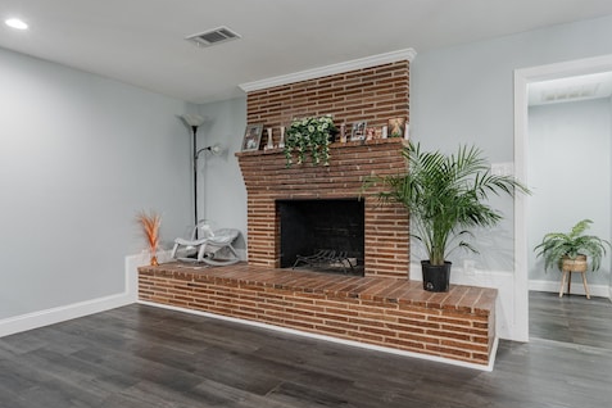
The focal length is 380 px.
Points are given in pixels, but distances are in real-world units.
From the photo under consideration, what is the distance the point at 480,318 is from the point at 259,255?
254cm

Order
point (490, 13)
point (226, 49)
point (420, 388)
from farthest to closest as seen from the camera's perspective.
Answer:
1. point (226, 49)
2. point (490, 13)
3. point (420, 388)

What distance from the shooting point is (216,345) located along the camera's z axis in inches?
121

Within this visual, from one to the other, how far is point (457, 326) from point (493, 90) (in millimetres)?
1978

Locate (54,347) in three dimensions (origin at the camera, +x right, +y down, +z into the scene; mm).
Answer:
(-1992, 1139, 3136)

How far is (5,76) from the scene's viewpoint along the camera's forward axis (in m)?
3.48

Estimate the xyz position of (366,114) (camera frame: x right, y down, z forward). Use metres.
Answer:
(0.60, -0.87, 3.66)

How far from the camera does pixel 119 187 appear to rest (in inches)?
172

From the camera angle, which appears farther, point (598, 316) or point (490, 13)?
point (598, 316)

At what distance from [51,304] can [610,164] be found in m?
6.31

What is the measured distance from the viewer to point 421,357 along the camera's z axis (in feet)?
8.99

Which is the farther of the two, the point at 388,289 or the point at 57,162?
the point at 57,162

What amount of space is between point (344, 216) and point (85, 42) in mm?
2908

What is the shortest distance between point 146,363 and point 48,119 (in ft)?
8.40

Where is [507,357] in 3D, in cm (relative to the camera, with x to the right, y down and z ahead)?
(148, 113, 270)

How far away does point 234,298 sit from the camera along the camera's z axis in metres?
3.73

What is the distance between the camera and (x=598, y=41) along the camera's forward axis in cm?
272

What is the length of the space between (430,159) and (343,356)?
1755 millimetres

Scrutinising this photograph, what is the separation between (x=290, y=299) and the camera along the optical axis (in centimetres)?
339

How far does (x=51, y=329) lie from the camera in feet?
11.8

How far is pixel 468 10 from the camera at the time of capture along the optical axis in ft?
8.77

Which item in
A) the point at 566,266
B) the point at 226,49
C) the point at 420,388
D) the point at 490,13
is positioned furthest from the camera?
the point at 566,266

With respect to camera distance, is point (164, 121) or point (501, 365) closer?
point (501, 365)
